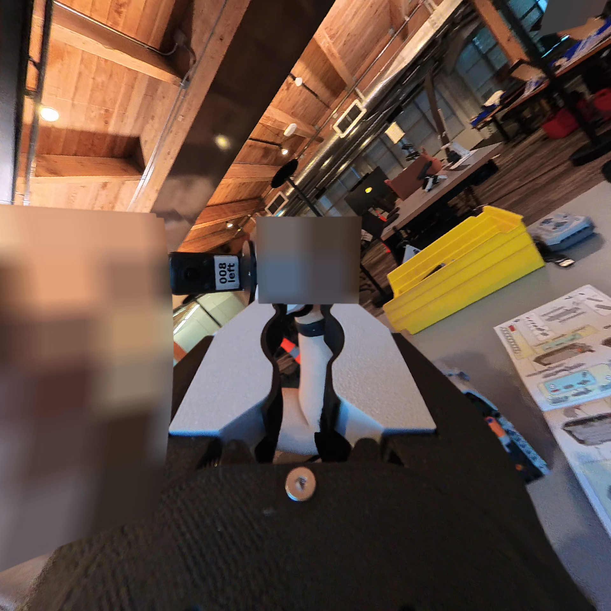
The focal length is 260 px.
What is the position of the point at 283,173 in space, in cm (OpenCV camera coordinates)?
(-24.8, -146.4, 283.9)

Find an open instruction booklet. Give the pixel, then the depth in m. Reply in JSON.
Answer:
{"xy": [561, 351], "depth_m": 0.293}

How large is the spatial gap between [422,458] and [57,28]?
2.944 metres

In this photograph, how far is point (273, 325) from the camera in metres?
0.102

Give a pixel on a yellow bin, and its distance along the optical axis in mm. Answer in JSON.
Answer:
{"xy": [463, 263], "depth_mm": 481}

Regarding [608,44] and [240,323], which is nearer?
[240,323]

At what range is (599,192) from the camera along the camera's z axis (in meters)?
0.507

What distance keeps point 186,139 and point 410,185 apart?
8.393 feet

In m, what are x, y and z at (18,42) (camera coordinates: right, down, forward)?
(-1.680, -1.544, 1.503)

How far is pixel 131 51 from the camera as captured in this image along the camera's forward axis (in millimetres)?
2156

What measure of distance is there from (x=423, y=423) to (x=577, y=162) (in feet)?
11.797

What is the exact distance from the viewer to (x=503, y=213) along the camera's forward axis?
0.499 metres

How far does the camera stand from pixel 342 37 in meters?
4.432

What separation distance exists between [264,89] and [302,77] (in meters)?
2.821

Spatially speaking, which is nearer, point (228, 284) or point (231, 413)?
point (231, 413)

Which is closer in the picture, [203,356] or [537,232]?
[203,356]

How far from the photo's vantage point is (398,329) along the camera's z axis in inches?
22.96

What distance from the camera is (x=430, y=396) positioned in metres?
0.072

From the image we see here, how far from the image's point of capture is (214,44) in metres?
2.450
